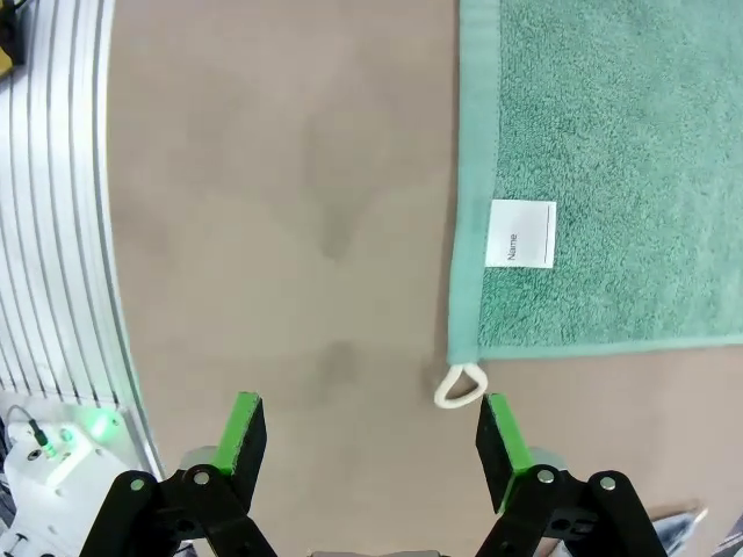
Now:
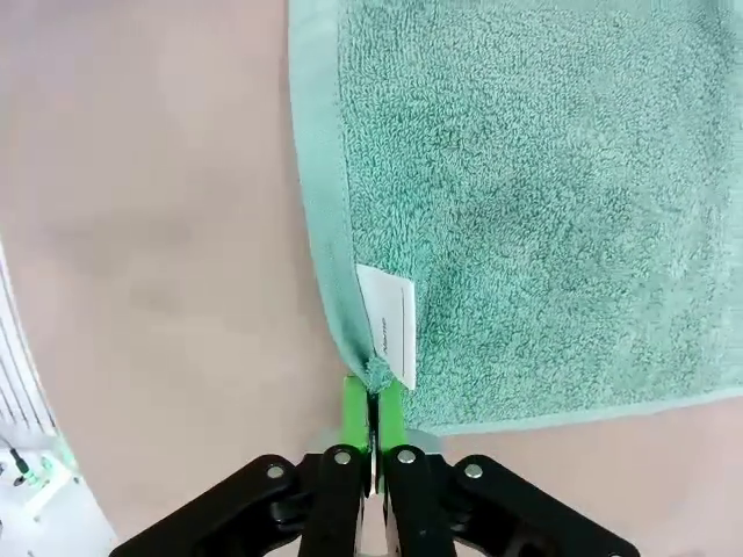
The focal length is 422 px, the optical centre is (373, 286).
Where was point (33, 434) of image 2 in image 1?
[51, 405]
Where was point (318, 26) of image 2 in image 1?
[470, 30]
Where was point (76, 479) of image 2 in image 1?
[97, 451]
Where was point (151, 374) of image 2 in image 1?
[273, 313]
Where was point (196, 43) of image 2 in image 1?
[365, 22]
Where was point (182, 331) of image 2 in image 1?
[318, 270]
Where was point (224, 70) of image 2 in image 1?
[390, 49]
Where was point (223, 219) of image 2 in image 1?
[377, 172]
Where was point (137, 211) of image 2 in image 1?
[290, 158]
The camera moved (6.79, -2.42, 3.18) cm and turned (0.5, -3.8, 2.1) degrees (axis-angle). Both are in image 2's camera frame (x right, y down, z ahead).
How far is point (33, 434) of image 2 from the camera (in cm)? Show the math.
In image 1: (51, 405)
Lens distortion: too large to triangulate
Depth ≈ 36.9 cm
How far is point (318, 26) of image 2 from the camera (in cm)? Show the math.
In image 1: (470, 30)
Lens distortion: too large to triangulate
Depth ≈ 12.5 cm
